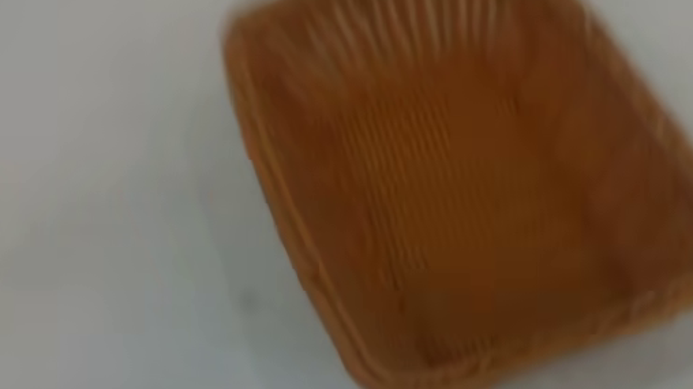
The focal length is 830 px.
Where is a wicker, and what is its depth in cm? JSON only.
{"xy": [493, 206], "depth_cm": 50.6}
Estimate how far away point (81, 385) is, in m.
0.497
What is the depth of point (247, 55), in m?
0.482
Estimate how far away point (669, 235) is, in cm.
42.8
